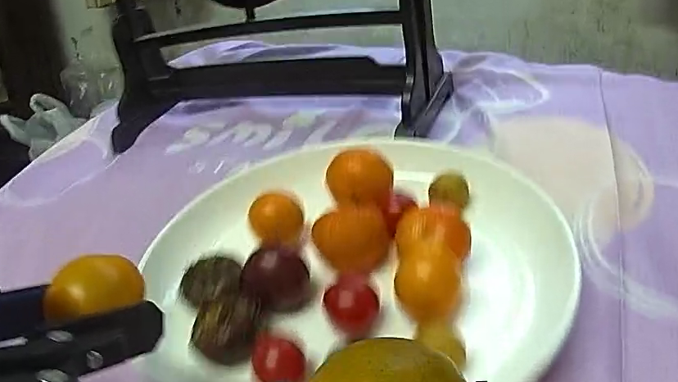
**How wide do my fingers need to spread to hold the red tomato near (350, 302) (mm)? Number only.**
27

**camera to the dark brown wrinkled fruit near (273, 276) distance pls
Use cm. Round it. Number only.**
27

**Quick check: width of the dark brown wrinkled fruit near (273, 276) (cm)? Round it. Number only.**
4

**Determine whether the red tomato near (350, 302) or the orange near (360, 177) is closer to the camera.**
red tomato

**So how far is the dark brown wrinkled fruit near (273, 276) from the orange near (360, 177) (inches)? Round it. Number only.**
4

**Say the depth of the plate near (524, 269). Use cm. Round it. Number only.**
28

